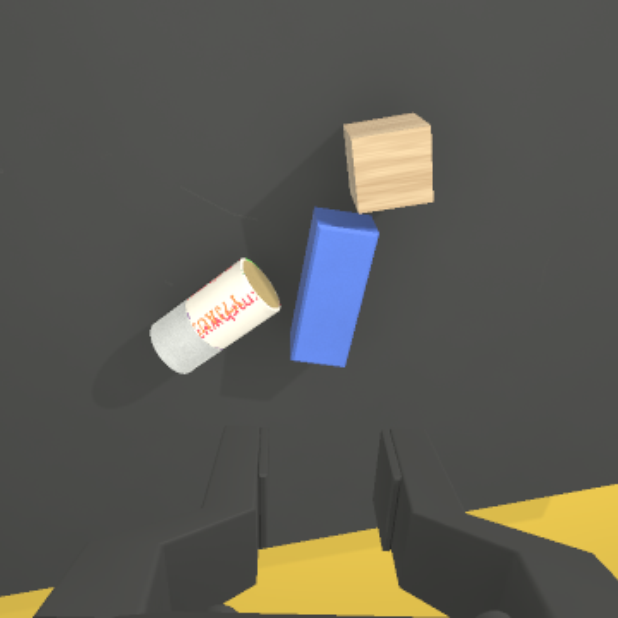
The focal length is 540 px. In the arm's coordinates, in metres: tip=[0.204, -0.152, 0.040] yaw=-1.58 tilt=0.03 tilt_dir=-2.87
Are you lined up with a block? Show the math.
Block: at (332, 285)
Going straight down, the gripper lands at: (302, 257)
Offset right in the picture ≈ 0.010 m
Offset up in the picture ≈ -0.002 m
Picture right, in the arm's axes = (cos(yaw), sin(yaw)) = (cos(-1.58), sin(-1.58)) = (-0.009, -1.000)
Picture up, in the arm's axes = (-sin(yaw), cos(yaw)) = (1.000, -0.009)
Move = offset right · picture right + offset up · picture up = 0.010 · (-0.009, -1.000) + (-0.002) · (1.000, -0.009) = (-0.002, -0.010) m
Goal = tip + move = (0.204, -0.152) + (-0.002, -0.010) = (0.202, -0.162) m
Distance to move = √((-0.002)² + (-0.010)²) = 0.010 m
Lined up (within 0.02 m)? 0.010 < 0.02, so yes
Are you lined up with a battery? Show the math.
Battery: at (215, 316)
Going straight down, the gripper lands at: (302, 257)
Offset right in the picture ≈ -0.035 m
Offset up in the picture ≈ -0.015 m
Picture right, in the arm's axes = (cos(yaw), sin(yaw)) = (cos(-1.58), sin(-1.58)) = (-0.009, -1.000)
Picture up, in the arm's axes = (-sin(yaw), cos(yaw)) = (1.000, -0.009)
Move = offset right · picture right + offset up · picture up = -0.035 · (-0.009, -1.000) + (-0.015) · (1.000, -0.009) = (-0.015, 0.035) m
Goal = tip + move = (0.204, -0.152) + (-0.015, 0.035) = (0.189, -0.117) m
Distance to move = √((-0.015)² + 0.035²) = 0.038 m
Lined up (within 0.02 m)? 0.038 ≥ 0.02, so no
